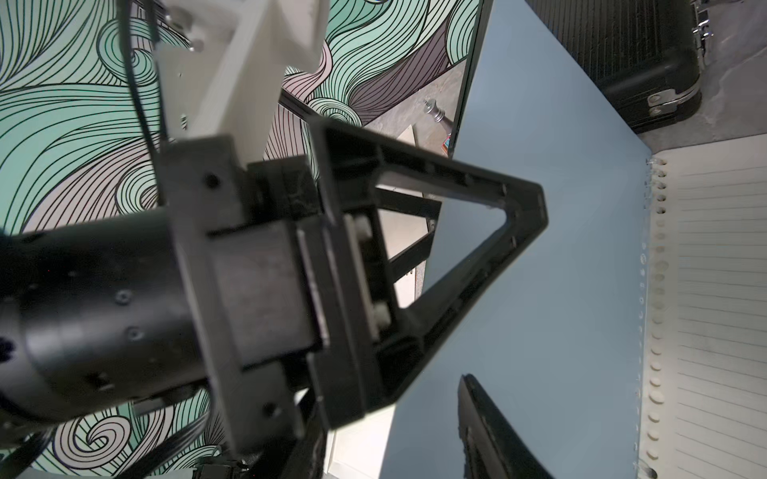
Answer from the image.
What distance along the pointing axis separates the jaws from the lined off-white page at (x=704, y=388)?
4.6 cm.
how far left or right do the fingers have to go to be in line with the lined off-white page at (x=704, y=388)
18.8 cm to the right.
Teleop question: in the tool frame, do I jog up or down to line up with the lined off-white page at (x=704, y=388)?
Down.
